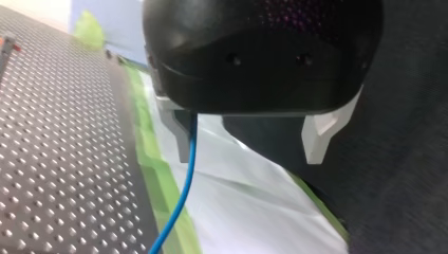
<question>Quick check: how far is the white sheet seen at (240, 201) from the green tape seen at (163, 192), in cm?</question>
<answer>15.5</answer>
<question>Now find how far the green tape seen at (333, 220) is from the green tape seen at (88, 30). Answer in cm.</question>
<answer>75.0</answer>
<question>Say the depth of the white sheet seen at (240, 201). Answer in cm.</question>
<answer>53.8</answer>
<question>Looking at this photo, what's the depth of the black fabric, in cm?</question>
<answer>62.3</answer>
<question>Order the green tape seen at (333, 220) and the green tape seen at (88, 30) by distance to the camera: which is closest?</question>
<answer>green tape seen at (333, 220)</answer>
